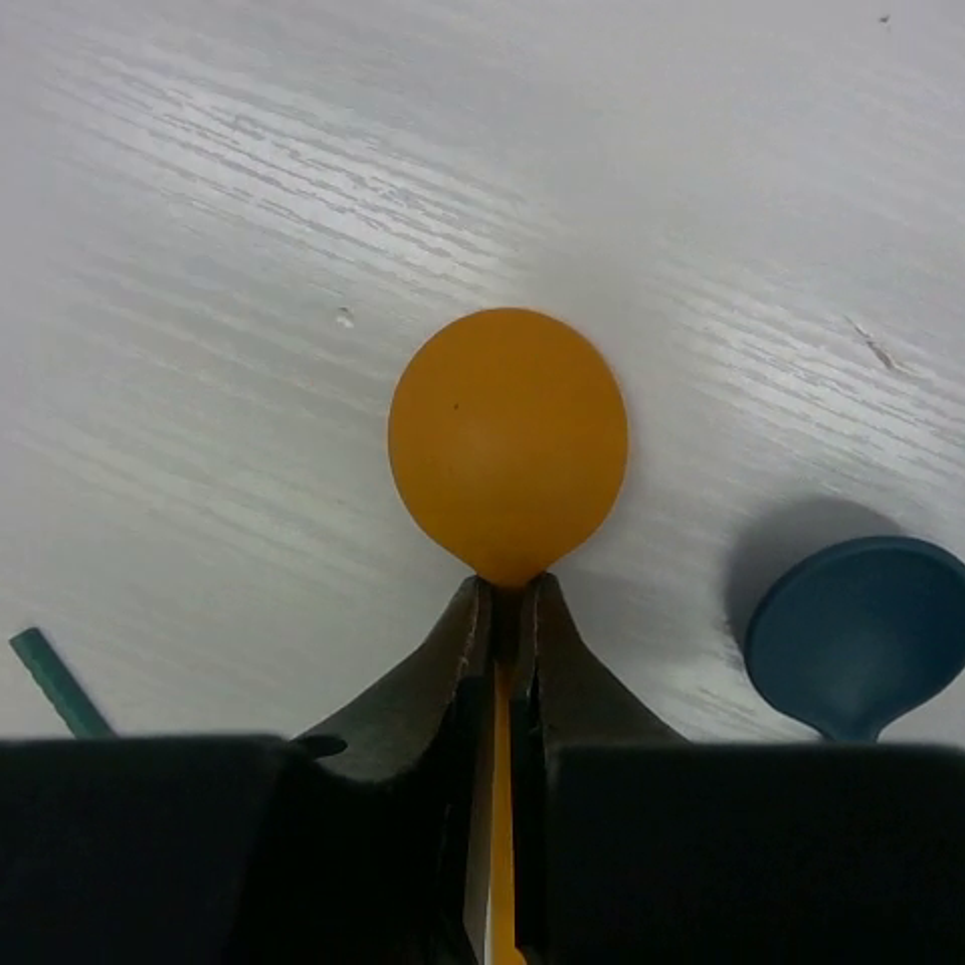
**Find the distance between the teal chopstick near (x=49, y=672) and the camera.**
157 millimeters

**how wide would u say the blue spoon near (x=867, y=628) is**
40 millimeters

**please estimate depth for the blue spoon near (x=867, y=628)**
133 millimeters

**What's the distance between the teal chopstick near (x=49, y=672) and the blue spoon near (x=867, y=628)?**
156 millimeters

